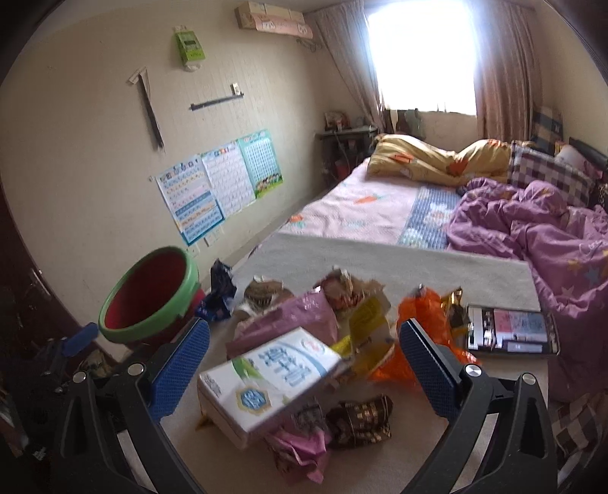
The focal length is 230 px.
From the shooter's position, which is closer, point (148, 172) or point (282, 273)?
point (282, 273)

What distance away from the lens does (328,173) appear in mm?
2740

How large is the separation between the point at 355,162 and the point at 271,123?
1.189 m

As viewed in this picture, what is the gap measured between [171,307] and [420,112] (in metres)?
2.807

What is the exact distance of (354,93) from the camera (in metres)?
2.208

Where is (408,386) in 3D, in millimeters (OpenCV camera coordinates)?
(108, 134, 196)

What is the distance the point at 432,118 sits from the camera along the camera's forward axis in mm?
1966

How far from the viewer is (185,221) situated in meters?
1.478

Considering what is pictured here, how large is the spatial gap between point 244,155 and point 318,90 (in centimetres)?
148.7

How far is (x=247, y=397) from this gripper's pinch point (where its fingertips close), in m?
0.069

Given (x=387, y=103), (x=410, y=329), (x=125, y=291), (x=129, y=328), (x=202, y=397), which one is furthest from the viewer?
(x=387, y=103)

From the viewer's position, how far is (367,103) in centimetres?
220.5

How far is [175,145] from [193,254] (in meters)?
0.793

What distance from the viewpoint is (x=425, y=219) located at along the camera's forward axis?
1017 millimetres

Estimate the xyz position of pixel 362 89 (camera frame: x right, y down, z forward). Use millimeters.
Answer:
(669, -1895, 2114)

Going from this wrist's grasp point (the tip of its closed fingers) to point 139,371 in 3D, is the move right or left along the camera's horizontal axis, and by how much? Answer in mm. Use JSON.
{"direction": "left", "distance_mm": 58}

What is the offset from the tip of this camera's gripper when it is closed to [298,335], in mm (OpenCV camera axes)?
(-5, 33, 67)

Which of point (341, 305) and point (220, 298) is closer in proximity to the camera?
point (341, 305)

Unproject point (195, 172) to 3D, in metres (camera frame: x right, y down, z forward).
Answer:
(-0.769, -0.588, 1.458)

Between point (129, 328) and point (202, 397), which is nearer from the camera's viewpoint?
point (202, 397)

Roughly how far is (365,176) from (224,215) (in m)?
1.125

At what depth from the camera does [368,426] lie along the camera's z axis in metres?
0.156

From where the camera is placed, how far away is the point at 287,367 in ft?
0.529

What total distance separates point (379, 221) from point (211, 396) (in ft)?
3.553

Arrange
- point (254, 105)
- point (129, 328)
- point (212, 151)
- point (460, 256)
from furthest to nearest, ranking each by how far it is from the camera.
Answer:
1. point (254, 105)
2. point (212, 151)
3. point (460, 256)
4. point (129, 328)

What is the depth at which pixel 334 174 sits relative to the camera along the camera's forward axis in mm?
2753

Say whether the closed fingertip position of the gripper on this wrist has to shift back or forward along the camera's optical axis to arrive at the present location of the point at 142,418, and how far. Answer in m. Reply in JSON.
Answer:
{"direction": "back", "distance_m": 0.090}
